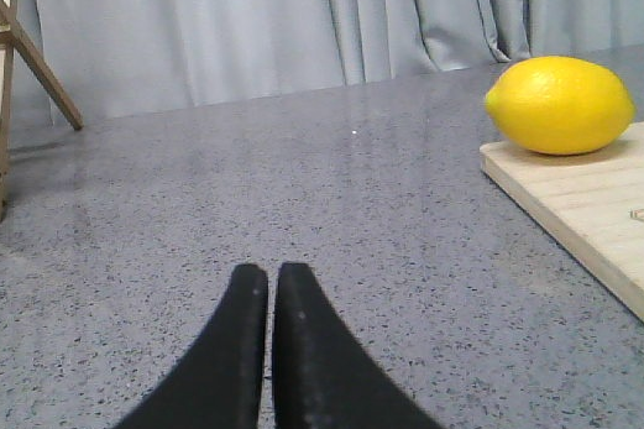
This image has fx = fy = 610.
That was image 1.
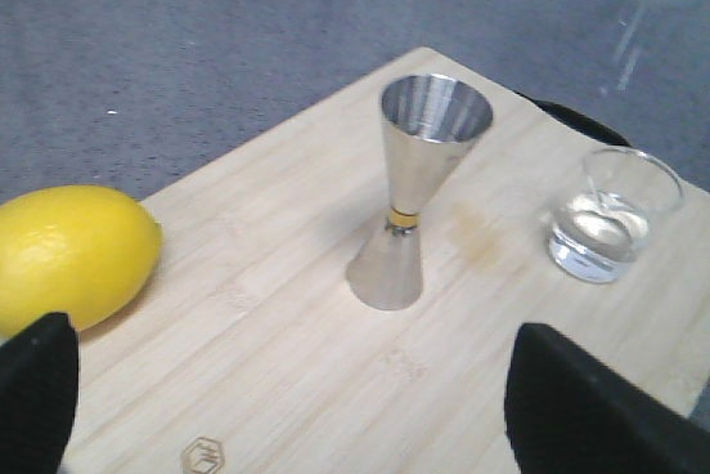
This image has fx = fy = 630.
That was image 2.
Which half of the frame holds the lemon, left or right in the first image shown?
Right.
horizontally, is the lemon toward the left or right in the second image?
Left.
